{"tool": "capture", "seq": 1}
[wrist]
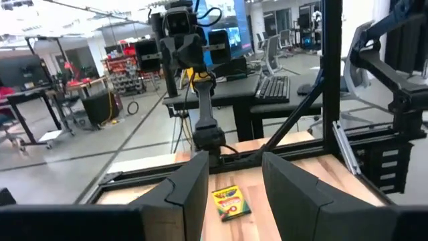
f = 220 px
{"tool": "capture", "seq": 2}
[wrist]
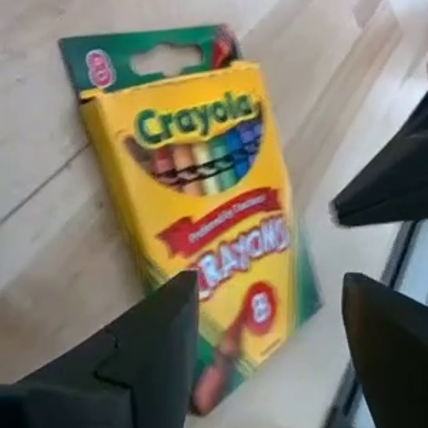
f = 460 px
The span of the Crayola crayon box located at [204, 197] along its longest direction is 11.3 centimeters.
